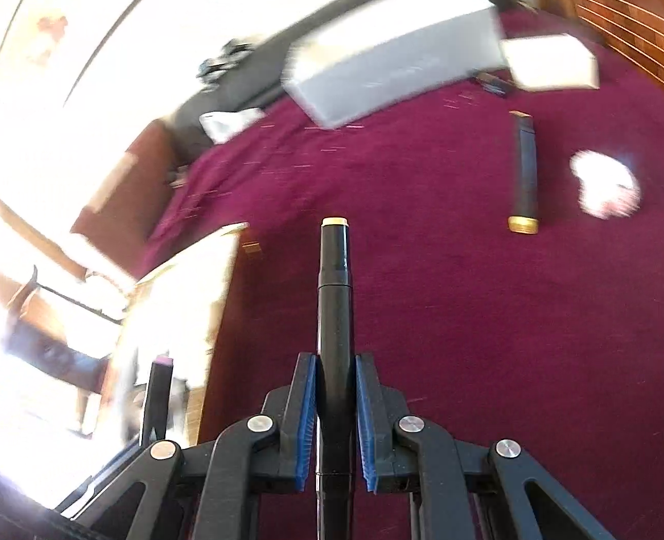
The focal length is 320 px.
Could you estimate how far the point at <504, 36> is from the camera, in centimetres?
Roughly 27.0 cm.

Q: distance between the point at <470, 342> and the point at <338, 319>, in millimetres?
Close to 109 mm.

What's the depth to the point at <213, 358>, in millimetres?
It's 239 mm away.

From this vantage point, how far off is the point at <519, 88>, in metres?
Looks like 0.274 m.

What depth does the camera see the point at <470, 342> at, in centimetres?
It's about 18.0 cm away.

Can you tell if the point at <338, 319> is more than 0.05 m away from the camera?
Yes.

